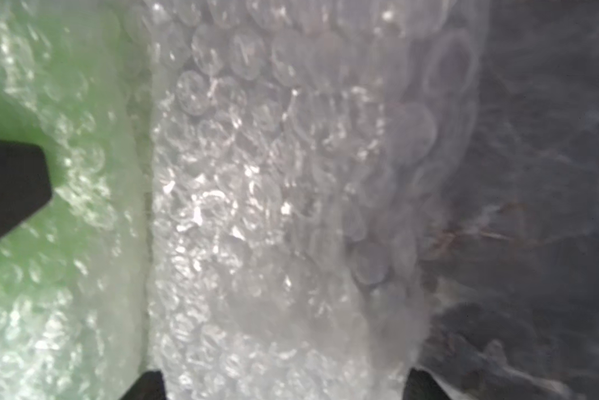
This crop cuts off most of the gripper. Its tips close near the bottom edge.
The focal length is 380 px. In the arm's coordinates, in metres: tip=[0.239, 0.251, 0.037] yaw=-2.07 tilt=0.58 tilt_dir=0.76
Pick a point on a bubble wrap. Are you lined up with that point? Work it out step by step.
Bubble wrap: pixel (257, 295)
Going straight down, the gripper lands at: (331, 332)
Offset right in the picture: about -0.026 m
Offset up in the picture: about 0.003 m
Picture right, in the arm's axes = (cos(yaw), sin(yaw)) = (cos(-2.07), sin(-2.07)) = (-0.479, -0.878)
Picture up, in the arm's axes = (-sin(yaw), cos(yaw)) = (0.878, -0.479)
Move = offset right * picture right + offset up * picture up = -0.026 * (-0.479, -0.878) + 0.003 * (0.878, -0.479) = (0.015, 0.021) m
Target = tip + move = (0.239, 0.251) + (0.015, 0.021) = (0.254, 0.272) m
Length of the move = sqrt(0.015^2 + 0.021^2) = 0.026 m
Lined up (within 0.02 m)? 0.026 >= 0.02, so no
